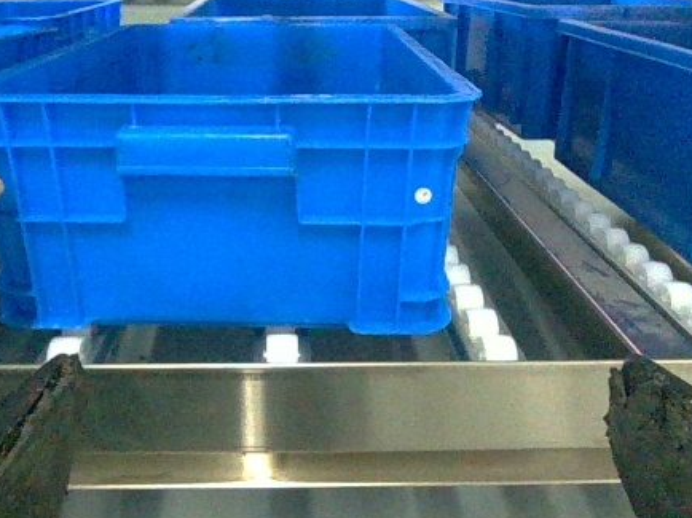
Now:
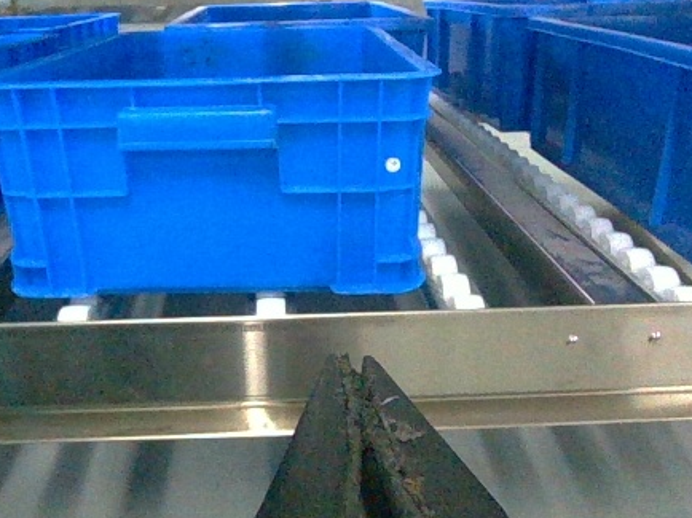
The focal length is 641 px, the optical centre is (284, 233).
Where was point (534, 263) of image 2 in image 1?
[569, 299]
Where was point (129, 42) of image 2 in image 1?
[132, 36]
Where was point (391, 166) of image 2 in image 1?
[421, 197]
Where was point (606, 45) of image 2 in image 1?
[648, 57]
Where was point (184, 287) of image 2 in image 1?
[187, 320]
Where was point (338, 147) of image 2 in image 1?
[364, 176]
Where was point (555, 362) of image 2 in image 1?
[596, 419]
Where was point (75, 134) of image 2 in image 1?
[69, 153]
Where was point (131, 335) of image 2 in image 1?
[126, 382]
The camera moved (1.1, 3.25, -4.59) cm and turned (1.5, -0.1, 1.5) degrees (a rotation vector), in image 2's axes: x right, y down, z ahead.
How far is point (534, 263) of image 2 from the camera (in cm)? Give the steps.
Match in image 1: (569, 299)
Lens distortion: small
Corrected for the turn = (569, 299) rotated by (-1.5, 0.1, -1.5) degrees = (573, 309)
Shift in y = 309 - 263 = 46 px
Pixels from centre = 309 - 233 = 76 px
Depth = (focal length · move down - pixels from centre · move ahead) / shift = (641 · 3.25 - 76 · (-4.59)) / 46 = (2083.25 - (-348.84)) / 46 = 2432.09 / 46 = 52.9 cm
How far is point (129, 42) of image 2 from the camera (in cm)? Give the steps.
Match in image 1: (132, 36)
Lens distortion: small
Corrected for the turn = (132, 36) rotated by (-1.5, 0.1, -1.5) degrees = (129, 58)
Shift in y = 58 - 42 = 16 px
Pixels from centre = 58 - 233 = -175 px
Depth = (focal length · move down - pixels from centre · move ahead) / shift = (641 · 3.25 - (-175) · (-4.59)) / 16 = (2083.25 - 803.25) / 16 = 1280 / 16 = 80.0 cm
